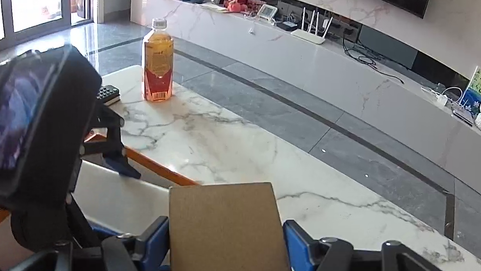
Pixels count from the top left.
[request] If I'm looking through this camera, how far away is the dark remote? Tell me briefly.
[reply] 597 millimeters, roughly.
[request] Out of the brown cardboard box located at 226,236 and the orange drink bottle, which one is the farther away? Answer in a sentence.
[reply] The farther one is the orange drink bottle.
[request] Which has the lower depth value, the marble table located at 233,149 or the storage box located at 163,171? Answer in a sentence.
[reply] That would be the storage box.
[request] To grasp the orange drink bottle, what opening width is needed? Tell me briefly.
[reply] 67 millimeters or so.
[request] distance the storage box located at 163,171 and the marble table
Tell me briefly.
[reply] Around 241 millimeters, point to point.
